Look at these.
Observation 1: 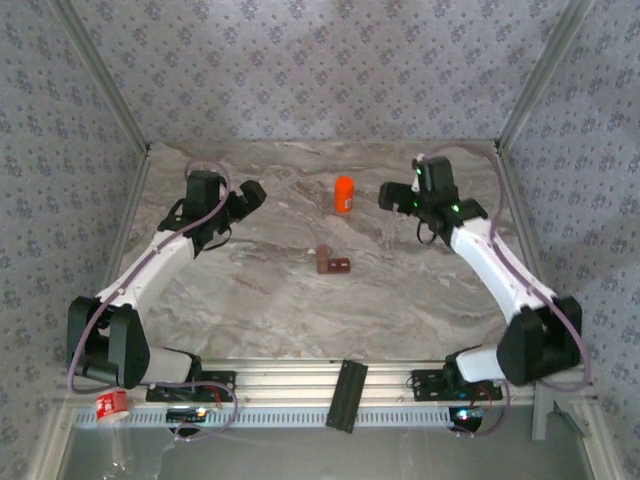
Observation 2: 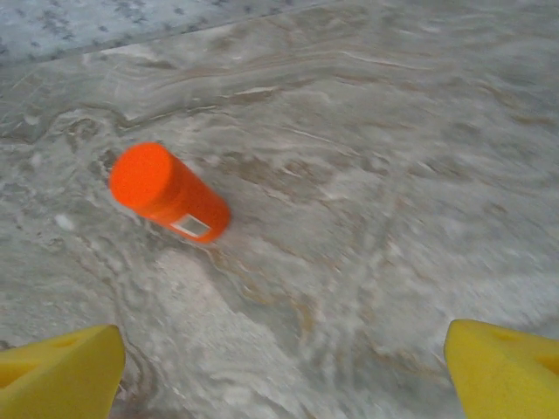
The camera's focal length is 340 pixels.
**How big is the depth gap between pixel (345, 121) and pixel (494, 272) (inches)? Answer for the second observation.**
3.1

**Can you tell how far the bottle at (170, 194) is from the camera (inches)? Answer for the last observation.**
9.6

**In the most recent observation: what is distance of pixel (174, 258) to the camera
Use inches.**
13.2

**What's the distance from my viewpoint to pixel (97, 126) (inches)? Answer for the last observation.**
16.7

